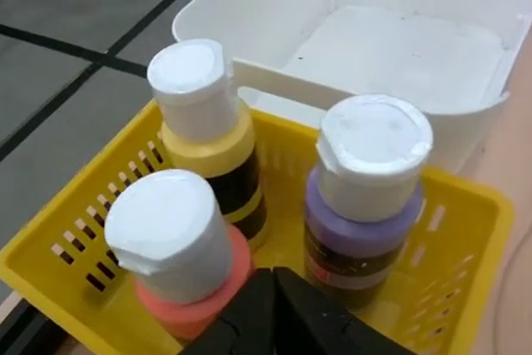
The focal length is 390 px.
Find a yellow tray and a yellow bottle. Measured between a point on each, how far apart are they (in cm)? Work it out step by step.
Yellow tray: at (55, 263), depth ~ 16.1 cm
Yellow bottle: at (207, 130), depth ~ 12.6 cm
Offset across the image ~ 8.1 cm
Depth offset = 16.1 - 12.6 = 3.5 cm
Straight-line distance = sqrt(offset across the image**2 + depth offset**2) = sqrt(8.1**2 + 3.5**2) = 8.8 cm
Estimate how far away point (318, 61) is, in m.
0.265
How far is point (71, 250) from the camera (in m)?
0.166
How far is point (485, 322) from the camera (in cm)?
16.1
